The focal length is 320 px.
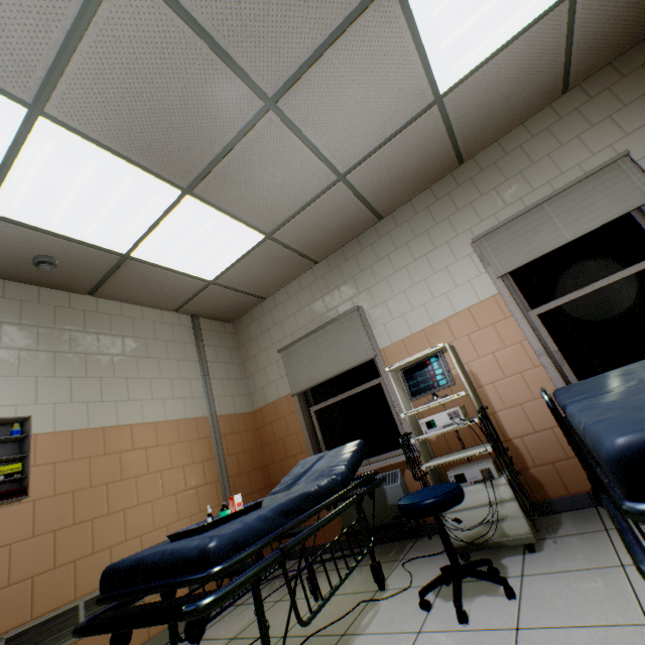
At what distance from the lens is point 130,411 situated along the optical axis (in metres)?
3.31

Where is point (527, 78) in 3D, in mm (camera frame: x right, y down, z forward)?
(1753, -2088, 2756)

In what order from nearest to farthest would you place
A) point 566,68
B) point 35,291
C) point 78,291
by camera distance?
1. point 566,68
2. point 35,291
3. point 78,291

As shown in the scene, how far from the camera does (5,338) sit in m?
2.77

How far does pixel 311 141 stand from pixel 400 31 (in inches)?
35.9

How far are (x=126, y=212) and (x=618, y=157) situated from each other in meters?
4.13

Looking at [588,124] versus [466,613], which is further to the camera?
[588,124]

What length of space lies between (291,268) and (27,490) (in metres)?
3.23

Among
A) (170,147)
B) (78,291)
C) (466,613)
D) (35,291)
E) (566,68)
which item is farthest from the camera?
(78,291)

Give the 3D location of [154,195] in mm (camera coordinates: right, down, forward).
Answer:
(-1382, -1050, 2656)

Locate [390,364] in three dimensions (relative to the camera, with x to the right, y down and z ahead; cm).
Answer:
(76, 47, 360)

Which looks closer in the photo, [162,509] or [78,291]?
[162,509]

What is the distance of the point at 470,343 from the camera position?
318cm

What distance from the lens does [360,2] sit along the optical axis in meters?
1.94

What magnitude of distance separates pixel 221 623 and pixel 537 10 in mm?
5320

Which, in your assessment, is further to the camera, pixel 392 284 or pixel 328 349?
pixel 328 349

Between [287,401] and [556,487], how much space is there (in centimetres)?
292

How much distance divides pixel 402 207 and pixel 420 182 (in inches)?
13.7

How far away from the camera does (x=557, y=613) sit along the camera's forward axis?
1504 millimetres

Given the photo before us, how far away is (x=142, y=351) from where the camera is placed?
12.2 ft

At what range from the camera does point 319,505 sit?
77.3 inches

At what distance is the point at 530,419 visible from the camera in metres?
2.82

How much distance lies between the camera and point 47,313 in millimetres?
3119
